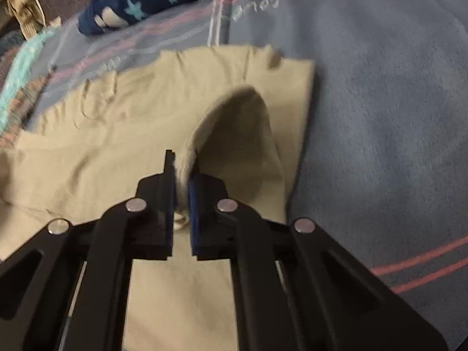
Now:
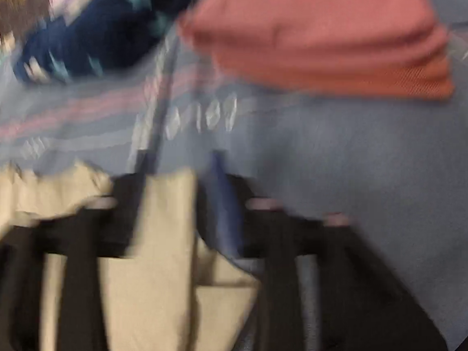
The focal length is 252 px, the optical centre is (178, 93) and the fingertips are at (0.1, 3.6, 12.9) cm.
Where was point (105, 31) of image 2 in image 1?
out of view
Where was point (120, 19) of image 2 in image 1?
out of view
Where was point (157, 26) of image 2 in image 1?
out of view
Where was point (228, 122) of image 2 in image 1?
[274, 5]
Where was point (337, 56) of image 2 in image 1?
out of view
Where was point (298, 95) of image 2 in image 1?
out of view
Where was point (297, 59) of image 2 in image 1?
out of view
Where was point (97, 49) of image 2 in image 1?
out of view
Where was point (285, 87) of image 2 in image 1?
out of view
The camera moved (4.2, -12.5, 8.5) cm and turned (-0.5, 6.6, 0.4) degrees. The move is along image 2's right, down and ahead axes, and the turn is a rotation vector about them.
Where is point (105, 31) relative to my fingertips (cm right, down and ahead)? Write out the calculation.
In image 1: out of view, so can't triangulate
Depth by eye ≈ 26.9 cm
Right of the camera ≈ -8.2 cm
Down from the camera ≈ -7.0 cm
From the fingertips = (right, down, depth) − fingertips = (-8.2, -7.0, 26.9) − (0.1, 3.6, 12.9) = (-8.3, -10.6, 14.0) cm
If I closed now, would that point be between the fingertips? no
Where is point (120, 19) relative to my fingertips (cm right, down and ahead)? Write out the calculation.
In image 1: out of view, so can't triangulate
Depth by eye ≈ 28.1 cm
Right of the camera ≈ -6.8 cm
Down from the camera ≈ -8.6 cm
From the fingertips = (right, down, depth) − fingertips = (-6.8, -8.6, 28.1) − (0.1, 3.6, 12.9) = (-6.9, -12.2, 15.2) cm
If I closed now, would that point be between the fingertips? no
